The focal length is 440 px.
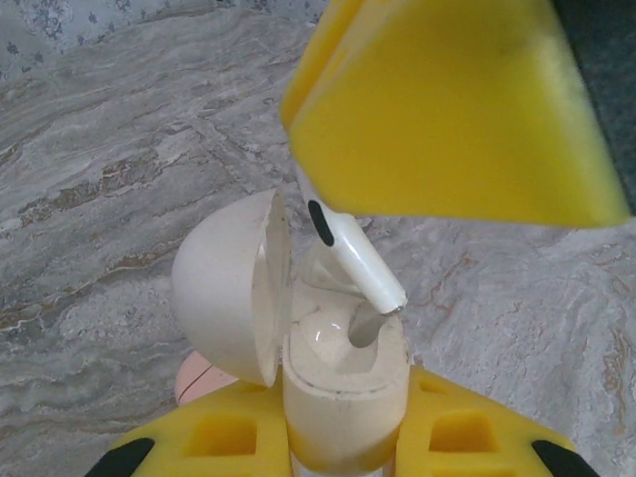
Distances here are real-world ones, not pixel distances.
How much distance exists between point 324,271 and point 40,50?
0.607 metres

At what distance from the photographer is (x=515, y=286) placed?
31.1cm

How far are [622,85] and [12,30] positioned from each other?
627 millimetres

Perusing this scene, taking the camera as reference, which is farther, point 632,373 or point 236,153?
point 236,153

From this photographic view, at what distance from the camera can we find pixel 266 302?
0.065 m

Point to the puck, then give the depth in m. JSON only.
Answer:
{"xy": [202, 377], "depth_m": 0.233}

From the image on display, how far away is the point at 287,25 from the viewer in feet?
2.068

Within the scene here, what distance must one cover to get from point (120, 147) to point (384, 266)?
0.396 meters

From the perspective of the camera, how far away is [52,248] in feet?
1.041

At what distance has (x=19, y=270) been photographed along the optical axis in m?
0.302

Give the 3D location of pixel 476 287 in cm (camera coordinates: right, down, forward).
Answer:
(11.4, 3.5, 30.9)

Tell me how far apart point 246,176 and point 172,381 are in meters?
0.190

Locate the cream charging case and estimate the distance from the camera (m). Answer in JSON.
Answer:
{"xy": [340, 358], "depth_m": 0.069}

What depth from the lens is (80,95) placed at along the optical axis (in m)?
0.467

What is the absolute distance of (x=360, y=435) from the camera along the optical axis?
0.206 ft

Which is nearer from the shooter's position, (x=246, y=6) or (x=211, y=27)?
(x=211, y=27)

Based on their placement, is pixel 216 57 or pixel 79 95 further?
pixel 216 57

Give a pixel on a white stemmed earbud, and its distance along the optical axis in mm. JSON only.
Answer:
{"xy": [349, 248], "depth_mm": 67}

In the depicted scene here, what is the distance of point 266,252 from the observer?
0.229 feet

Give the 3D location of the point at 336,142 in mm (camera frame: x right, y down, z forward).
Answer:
(2, -12, 55)
